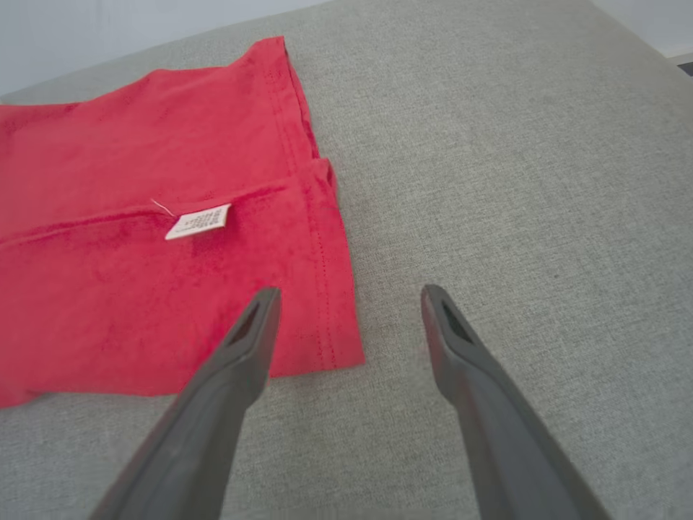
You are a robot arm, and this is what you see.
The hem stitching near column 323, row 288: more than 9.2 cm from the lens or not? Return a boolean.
True
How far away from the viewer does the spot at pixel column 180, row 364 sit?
16 cm
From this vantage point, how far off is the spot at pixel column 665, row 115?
21 cm
